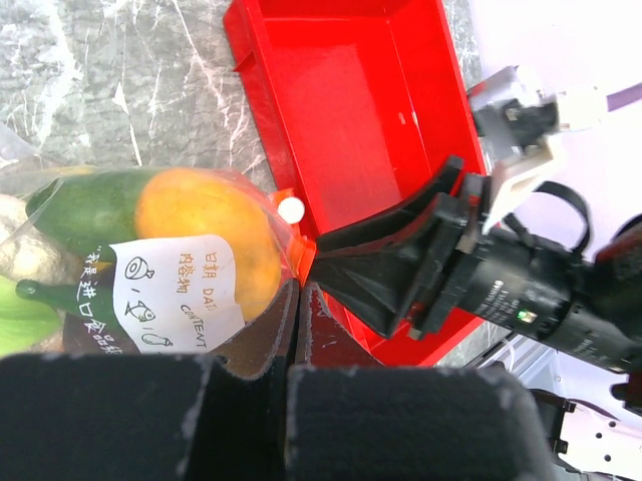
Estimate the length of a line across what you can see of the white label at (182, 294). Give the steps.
Physical size ≈ 5.2 cm
Opposite edges: (114, 300), (234, 291)
Size in the image = √((234 − 114)² + (300 − 291)²) = 120 px
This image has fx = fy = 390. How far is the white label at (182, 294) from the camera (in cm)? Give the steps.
Distance = focal length × physical size ÷ size in the image = 390 × 5.2 ÷ 120 = 16.9 cm
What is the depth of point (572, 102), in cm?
17.4
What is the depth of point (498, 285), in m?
0.22
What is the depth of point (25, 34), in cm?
30.3
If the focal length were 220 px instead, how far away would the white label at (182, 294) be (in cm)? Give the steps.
Distance = focal length × physical size ÷ size in the image = 220 × 5.2 ÷ 120 = 9.5 cm
